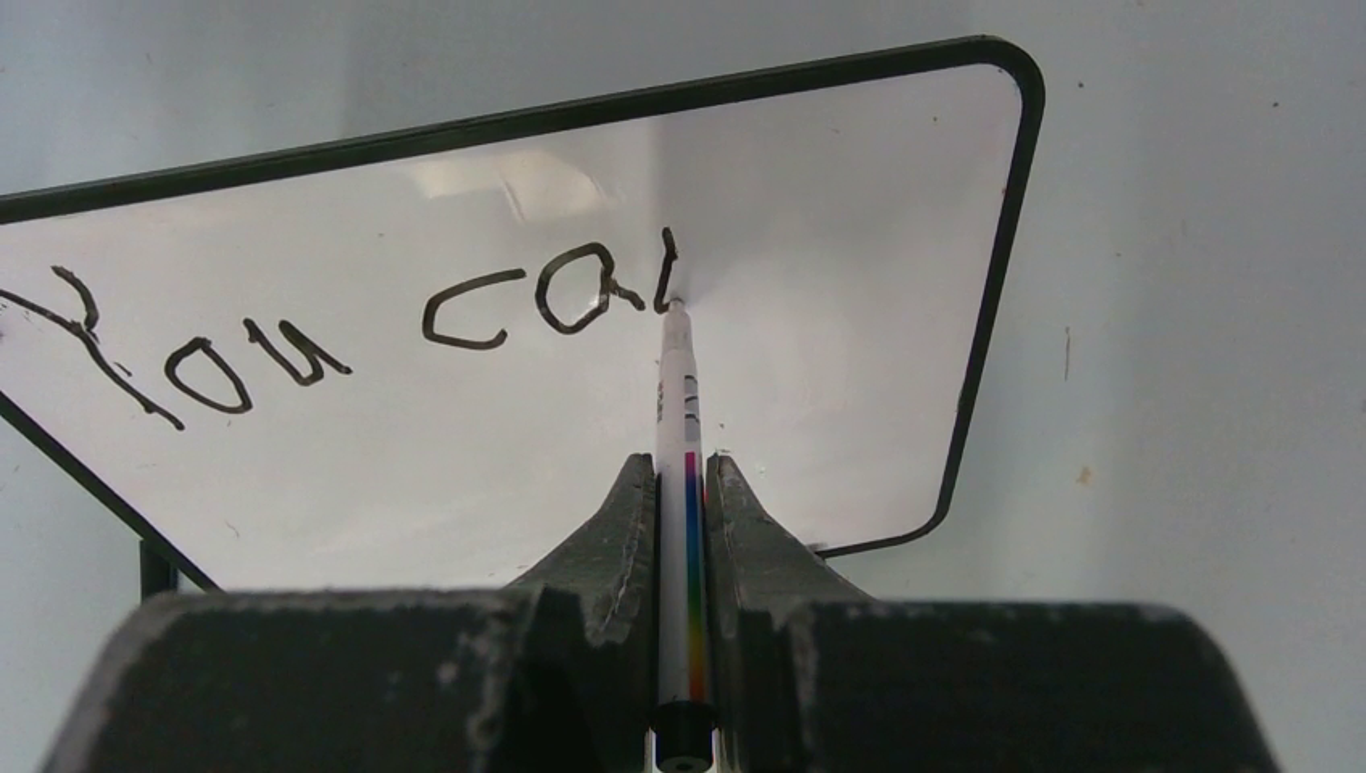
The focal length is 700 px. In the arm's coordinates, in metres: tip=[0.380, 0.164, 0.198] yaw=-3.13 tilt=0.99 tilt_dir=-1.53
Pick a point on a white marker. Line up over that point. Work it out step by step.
White marker: pixel (680, 467)
Going straight down, the gripper lands at: (708, 463)
Gap right in the picture ≈ 0.000 m
Gap up in the picture ≈ 0.000 m
Picture right, in the arm's axes = (cos(yaw), sin(yaw)) = (cos(-3.13), sin(-3.13)) = (-1.000, -0.012)
Picture up, in the arm's axes = (-sin(yaw), cos(yaw)) = (0.012, -1.000)
Move = gap right * picture right + gap up * picture up = 0.000 * (-1.000, -0.012) + 0.000 * (0.012, -1.000) = (0.000, 0.000) m
Goal = tip + move = (0.380, 0.164) + (0.000, 0.000) = (0.380, 0.164) m
Length of the move = sqrt(0.000^2 + 0.000^2) = 0.000 m
Already lined up (within 0.02 m)? 0.000 < 0.02, so yes
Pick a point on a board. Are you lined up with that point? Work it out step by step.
Board: pixel (484, 403)
Going straight down, the gripper lands at: (708, 463)
Gap right in the picture ≈ -0.067 m
Gap up in the picture ≈ 0.020 m
Picture right, in the arm's axes = (cos(yaw), sin(yaw)) = (cos(-3.13), sin(-3.13)) = (-1.000, -0.012)
Picture up, in the arm's axes = (-sin(yaw), cos(yaw)) = (0.012, -1.000)
Move = gap right * picture right + gap up * picture up = -0.067 * (-1.000, -0.012) + 0.020 * (0.012, -1.000) = (0.067, -0.019) m
Goal = tip + move = (0.380, 0.164) + (0.067, -0.019) = (0.447, 0.145) m
Length of the move = sqrt(0.067^2 + (-0.019)^2) = 0.070 m
Lined up (within 0.02 m)? 0.070 >= 0.02, so no
